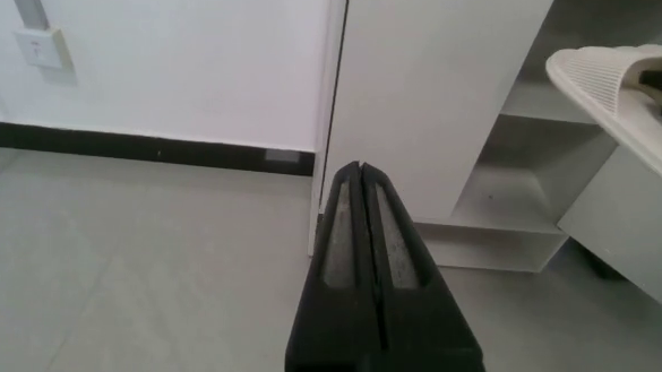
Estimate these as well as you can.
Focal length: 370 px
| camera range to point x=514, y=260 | 29.2 inches |
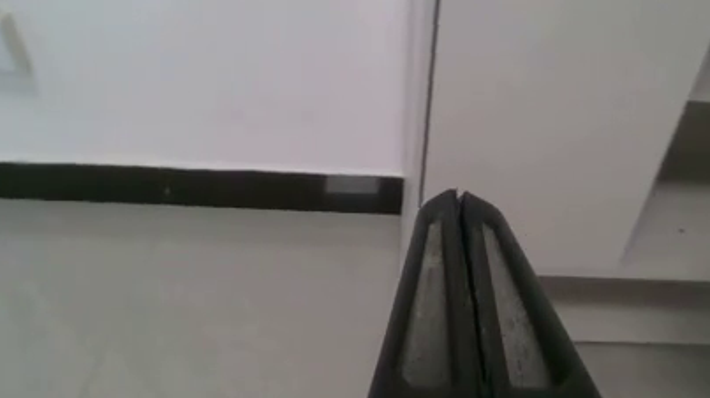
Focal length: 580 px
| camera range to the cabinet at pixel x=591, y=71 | 18.2 inches |
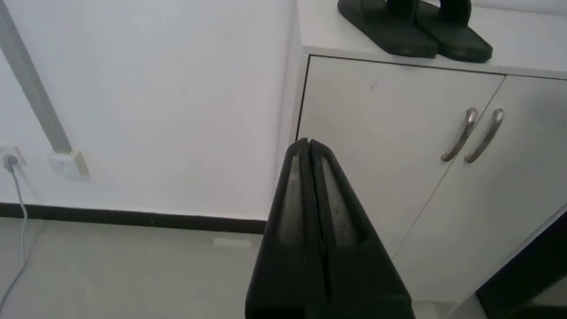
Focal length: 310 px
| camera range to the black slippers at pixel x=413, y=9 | 15.1 inches |
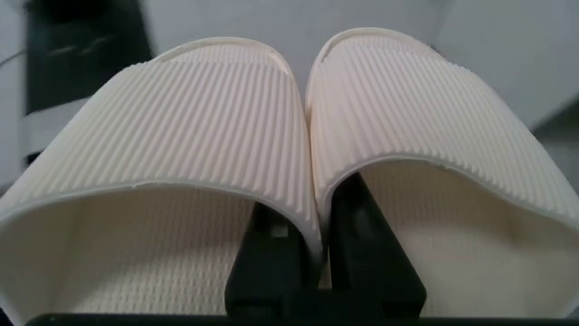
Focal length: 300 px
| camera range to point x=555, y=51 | 14.0 inches |
